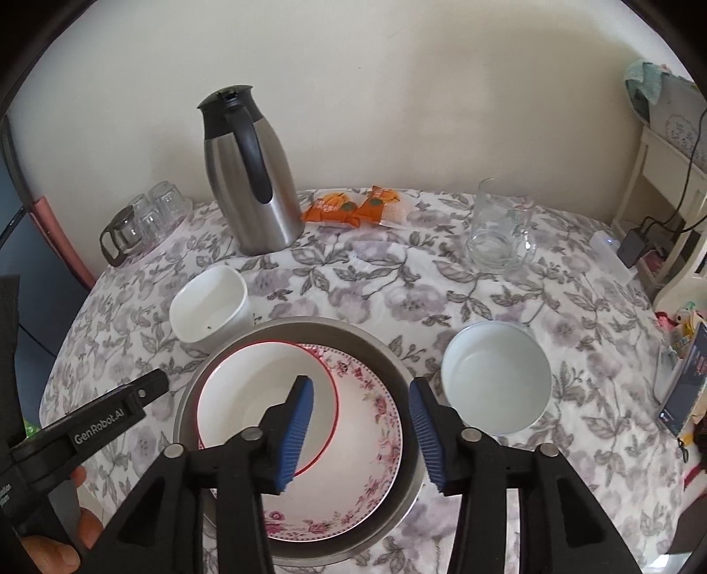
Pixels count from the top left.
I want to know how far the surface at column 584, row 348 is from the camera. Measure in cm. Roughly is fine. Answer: The camera is 26 cm from the surface at column 584, row 348.
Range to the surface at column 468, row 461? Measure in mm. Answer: The depth is 66 mm.
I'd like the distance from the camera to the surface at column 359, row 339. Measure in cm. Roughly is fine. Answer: Roughly 25 cm.
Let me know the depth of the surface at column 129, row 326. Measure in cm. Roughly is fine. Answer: 36 cm or so.
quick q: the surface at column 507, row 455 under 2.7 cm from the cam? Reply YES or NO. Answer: NO
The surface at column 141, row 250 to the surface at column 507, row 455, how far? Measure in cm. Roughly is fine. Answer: It comes to 70 cm.
